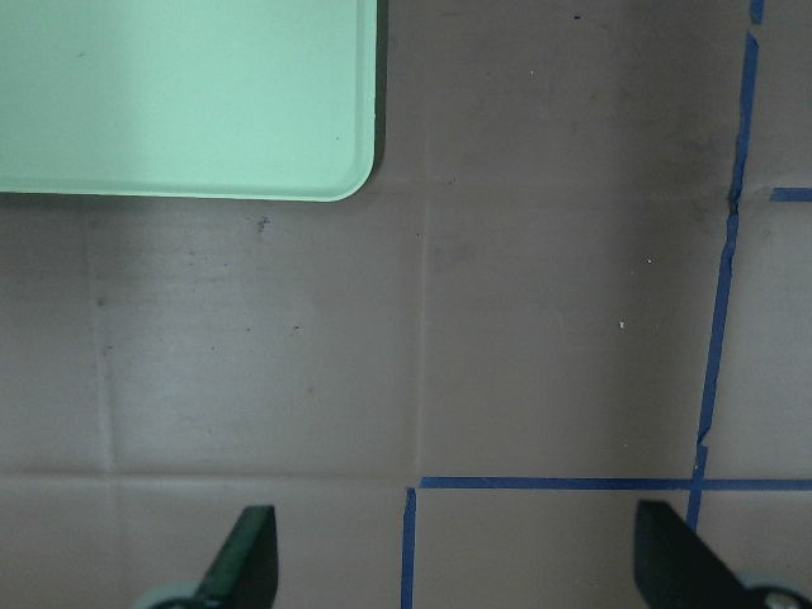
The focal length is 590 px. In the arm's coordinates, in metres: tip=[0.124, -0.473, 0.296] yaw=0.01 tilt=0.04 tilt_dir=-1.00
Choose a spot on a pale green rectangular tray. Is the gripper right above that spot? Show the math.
Pale green rectangular tray: at (179, 98)
Going straight down, the gripper lands at: (419, 330)
Error right in the picture ≈ -0.165 m
Error up in the picture ≈ 0.173 m
Picture right, in the arm's axes = (cos(yaw), sin(yaw)) = (cos(0.01), sin(0.01)) = (1.000, 0.010)
Picture up, in the arm's axes = (-sin(yaw), cos(yaw)) = (-0.010, 1.000)
Move = error right * picture right + error up * picture up = -0.165 * (1.000, 0.010) + 0.173 * (-0.010, 1.000) = (-0.167, 0.171) m
Goal = tip + move = (0.124, -0.473) + (-0.167, 0.171) = (-0.043, -0.302) m
Length of the move = sqrt((-0.167)^2 + 0.171^2) = 0.239 m
Lined up (within 0.02 m)? 0.239 >= 0.02, so no
